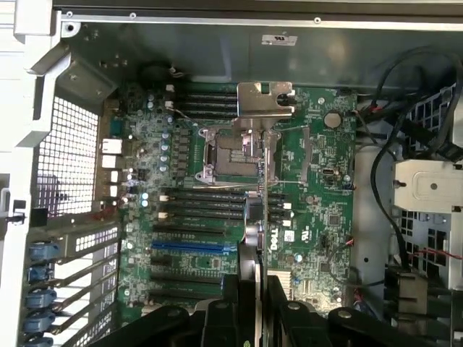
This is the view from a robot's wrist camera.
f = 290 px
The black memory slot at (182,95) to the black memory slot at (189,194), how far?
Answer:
About 12.5 cm.
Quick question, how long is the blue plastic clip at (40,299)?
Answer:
About 2.6 cm.
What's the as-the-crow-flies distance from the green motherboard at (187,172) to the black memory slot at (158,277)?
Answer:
About 13.6 cm.
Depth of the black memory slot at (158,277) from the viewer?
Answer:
About 35.5 cm.
